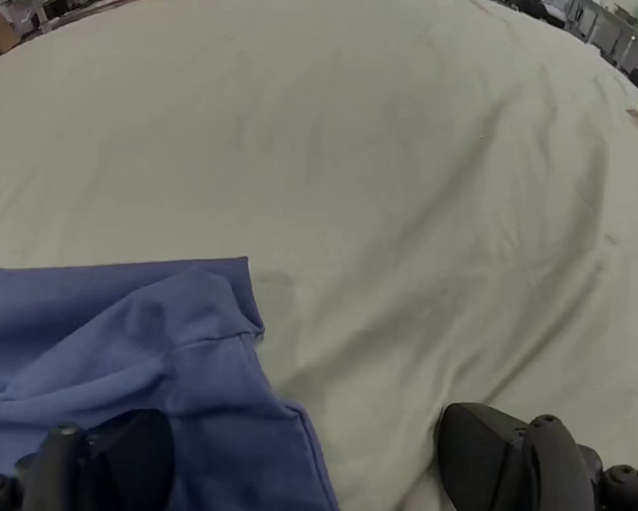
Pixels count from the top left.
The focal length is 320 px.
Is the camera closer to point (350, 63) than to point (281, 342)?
Nope.
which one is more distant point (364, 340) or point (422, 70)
Point (422, 70).
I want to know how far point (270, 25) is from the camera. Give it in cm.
24 cm.
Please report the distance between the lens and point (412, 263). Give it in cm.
12 cm.
